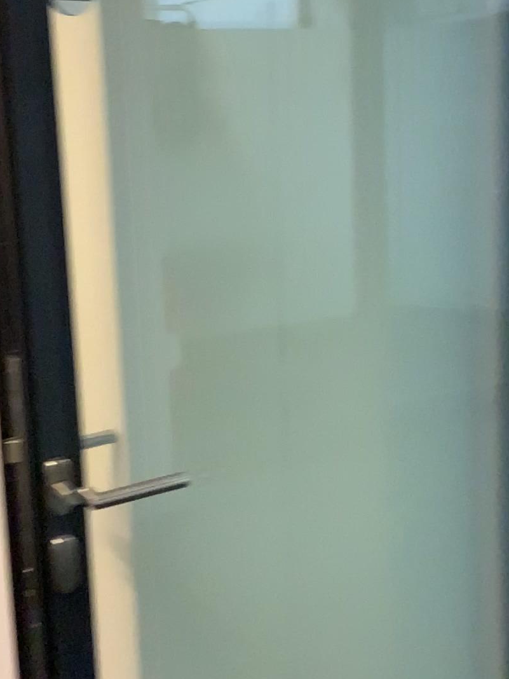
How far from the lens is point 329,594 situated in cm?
171

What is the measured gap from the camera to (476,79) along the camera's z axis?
1.72 metres

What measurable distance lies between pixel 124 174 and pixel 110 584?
1.95 feet

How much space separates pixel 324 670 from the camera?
1733 millimetres

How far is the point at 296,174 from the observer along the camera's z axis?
60.6 inches

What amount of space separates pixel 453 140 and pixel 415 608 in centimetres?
82

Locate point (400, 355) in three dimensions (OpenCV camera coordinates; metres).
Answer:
(0.24, 0.03, 1.72)

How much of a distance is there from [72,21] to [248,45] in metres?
0.27

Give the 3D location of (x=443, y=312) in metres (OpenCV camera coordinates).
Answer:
(0.32, -0.05, 1.76)

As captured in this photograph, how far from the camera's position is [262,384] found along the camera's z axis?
1568 mm

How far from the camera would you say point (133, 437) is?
1443mm

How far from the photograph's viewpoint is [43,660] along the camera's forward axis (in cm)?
129

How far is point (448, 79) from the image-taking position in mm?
1685

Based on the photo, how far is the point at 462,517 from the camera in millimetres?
1866

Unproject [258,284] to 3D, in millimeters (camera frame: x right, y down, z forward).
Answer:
(5, -84, 1533)
